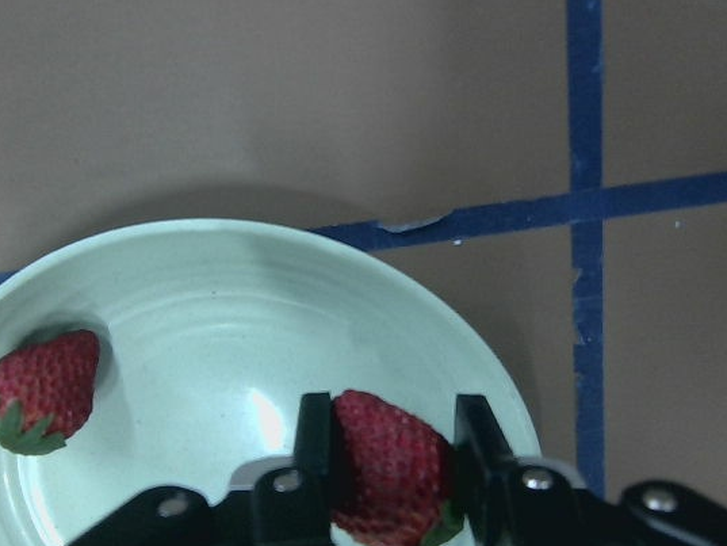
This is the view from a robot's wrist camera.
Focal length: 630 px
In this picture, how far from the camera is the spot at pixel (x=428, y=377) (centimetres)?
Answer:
approx. 19.9 cm
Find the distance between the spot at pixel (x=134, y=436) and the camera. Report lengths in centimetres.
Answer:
approx. 20.9 cm
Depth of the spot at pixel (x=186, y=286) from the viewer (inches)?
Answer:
approx. 7.5 in
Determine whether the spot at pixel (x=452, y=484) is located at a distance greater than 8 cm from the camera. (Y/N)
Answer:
Y
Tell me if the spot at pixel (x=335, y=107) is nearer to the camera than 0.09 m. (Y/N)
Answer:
N
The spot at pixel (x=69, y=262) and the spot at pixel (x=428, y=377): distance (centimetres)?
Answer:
approx. 11.0 cm
